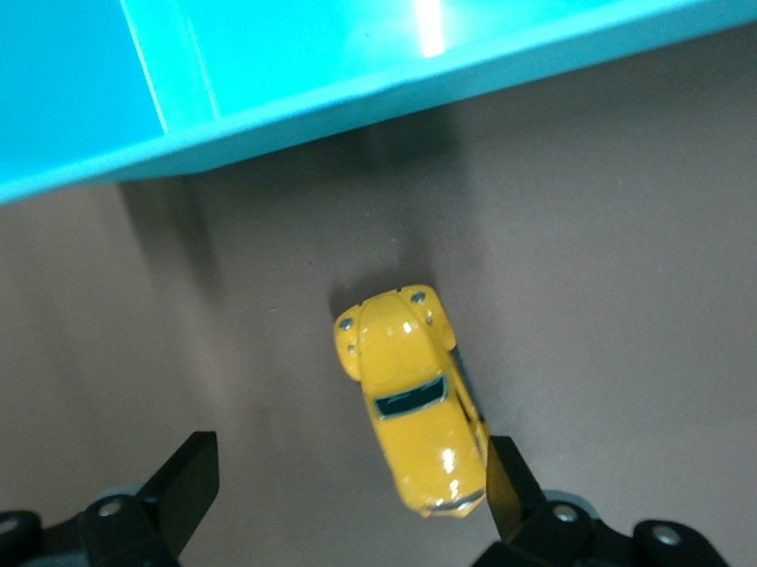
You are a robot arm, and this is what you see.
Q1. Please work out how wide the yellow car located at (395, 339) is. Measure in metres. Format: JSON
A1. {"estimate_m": 0.042}

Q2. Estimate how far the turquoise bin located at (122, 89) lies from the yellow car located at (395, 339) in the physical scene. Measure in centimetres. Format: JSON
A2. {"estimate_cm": 14.0}

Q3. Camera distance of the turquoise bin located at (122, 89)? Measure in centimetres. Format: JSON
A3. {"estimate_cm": 17.0}

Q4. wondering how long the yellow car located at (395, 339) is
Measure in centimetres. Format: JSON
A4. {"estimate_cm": 9.9}

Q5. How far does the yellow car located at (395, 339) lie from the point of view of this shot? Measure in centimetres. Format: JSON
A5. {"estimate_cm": 18.3}

